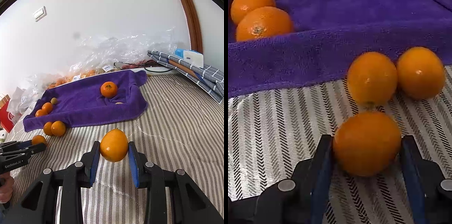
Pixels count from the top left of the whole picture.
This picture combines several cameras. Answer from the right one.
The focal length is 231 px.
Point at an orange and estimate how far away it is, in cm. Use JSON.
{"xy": [367, 141], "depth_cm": 10.1}
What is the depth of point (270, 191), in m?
0.067
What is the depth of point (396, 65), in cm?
14.7
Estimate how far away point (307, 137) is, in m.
0.130
